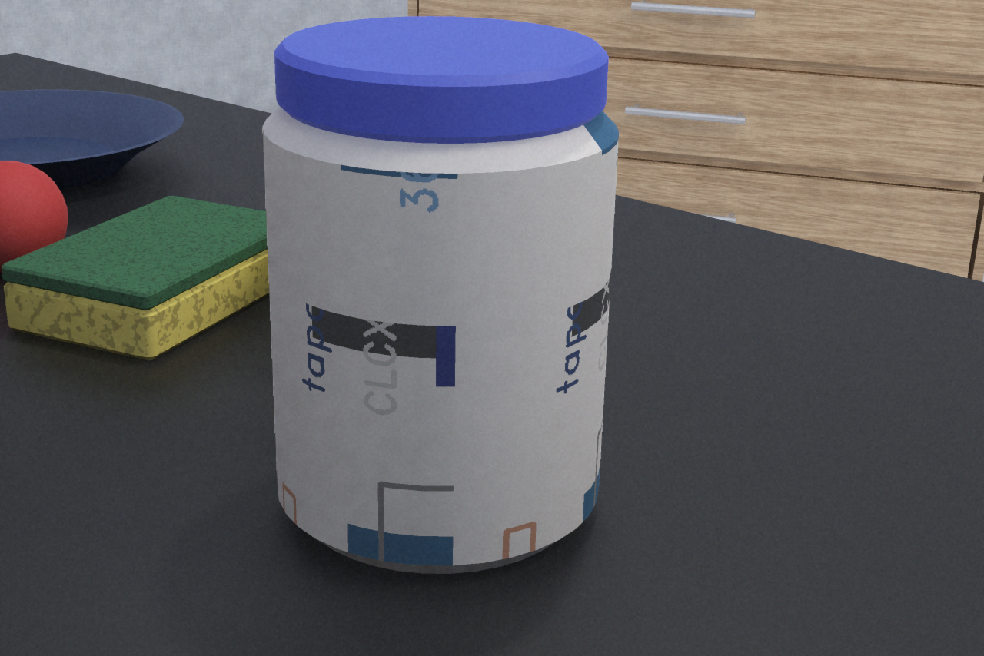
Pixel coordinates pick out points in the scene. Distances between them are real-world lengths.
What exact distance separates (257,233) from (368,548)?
20.1 centimetres

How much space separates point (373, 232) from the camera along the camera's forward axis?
30.6 centimetres

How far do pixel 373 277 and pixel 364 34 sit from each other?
6.7 centimetres

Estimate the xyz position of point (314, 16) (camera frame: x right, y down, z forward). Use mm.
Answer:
(-497, -875, 3915)

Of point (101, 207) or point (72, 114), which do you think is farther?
point (72, 114)

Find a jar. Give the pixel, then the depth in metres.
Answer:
[439,286], 0.308 metres

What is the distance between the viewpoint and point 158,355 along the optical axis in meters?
0.46

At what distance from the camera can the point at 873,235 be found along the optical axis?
1888 mm

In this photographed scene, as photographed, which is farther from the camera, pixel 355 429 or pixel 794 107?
pixel 794 107

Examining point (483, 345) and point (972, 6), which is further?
point (972, 6)

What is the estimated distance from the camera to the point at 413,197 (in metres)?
0.30

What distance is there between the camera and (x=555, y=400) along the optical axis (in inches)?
13.02

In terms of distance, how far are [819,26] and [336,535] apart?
1.61 m

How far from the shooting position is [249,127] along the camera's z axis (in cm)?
75.5

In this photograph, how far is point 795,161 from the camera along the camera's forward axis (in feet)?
6.18

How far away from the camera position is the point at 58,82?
85.0 centimetres

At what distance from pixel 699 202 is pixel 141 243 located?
1.51 meters

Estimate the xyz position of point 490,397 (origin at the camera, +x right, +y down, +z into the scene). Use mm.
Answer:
(0, 16, 321)
